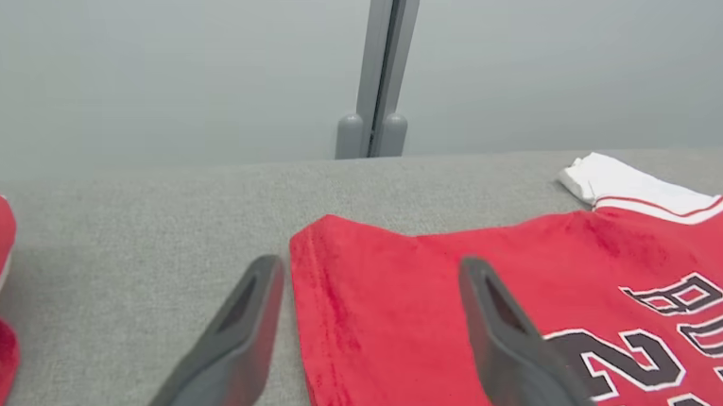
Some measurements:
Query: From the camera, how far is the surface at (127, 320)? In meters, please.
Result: 0.270 metres
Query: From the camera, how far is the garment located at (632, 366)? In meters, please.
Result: 0.267 metres
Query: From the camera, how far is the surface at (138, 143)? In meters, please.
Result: 0.691 metres
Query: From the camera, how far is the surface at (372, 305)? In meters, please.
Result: 0.283 metres
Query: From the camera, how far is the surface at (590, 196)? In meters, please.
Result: 0.403 metres
